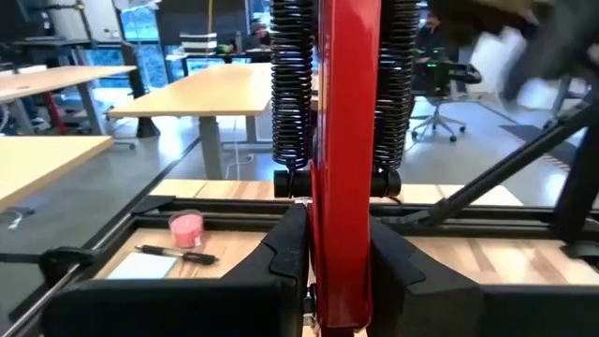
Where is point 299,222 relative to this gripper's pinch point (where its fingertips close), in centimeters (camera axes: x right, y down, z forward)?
(-1.1, -0.4, -1.8)

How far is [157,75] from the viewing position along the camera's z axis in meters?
3.514

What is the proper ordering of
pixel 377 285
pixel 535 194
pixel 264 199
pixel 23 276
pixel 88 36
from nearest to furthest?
pixel 377 285 → pixel 264 199 → pixel 23 276 → pixel 535 194 → pixel 88 36

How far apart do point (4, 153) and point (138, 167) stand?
6.110 feet

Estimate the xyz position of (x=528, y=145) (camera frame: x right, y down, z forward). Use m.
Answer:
(0.354, -0.040, 0.468)

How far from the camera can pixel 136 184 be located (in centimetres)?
232.2

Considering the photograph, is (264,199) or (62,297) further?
(264,199)

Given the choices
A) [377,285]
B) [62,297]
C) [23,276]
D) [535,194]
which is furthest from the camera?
[535,194]

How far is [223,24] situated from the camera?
343.2 centimetres

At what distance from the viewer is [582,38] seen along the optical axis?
0.154m

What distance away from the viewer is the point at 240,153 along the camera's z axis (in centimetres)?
247.0

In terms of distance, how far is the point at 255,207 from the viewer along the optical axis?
56.3 centimetres

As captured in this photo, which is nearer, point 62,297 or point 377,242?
point 62,297

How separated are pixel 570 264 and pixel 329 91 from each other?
0.575m

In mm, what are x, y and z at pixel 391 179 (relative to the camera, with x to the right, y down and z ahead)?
(28, 3, 94)

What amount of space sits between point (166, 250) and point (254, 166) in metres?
1.817

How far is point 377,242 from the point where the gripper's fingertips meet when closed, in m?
0.034

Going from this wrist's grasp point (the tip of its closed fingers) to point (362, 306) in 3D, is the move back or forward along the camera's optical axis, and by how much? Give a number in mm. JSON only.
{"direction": "back", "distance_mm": 33}

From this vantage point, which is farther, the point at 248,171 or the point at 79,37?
the point at 79,37

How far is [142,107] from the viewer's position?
4.772 ft

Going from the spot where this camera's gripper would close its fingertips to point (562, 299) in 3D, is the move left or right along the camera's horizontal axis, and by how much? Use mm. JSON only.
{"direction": "right", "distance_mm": 20}

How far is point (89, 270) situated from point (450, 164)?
248.6 centimetres

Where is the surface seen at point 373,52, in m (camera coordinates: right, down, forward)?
(0.016, -0.027, 0.068)

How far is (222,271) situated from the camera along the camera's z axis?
1.426 ft

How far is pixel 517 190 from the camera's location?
6.944ft

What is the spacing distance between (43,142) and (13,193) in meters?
0.348
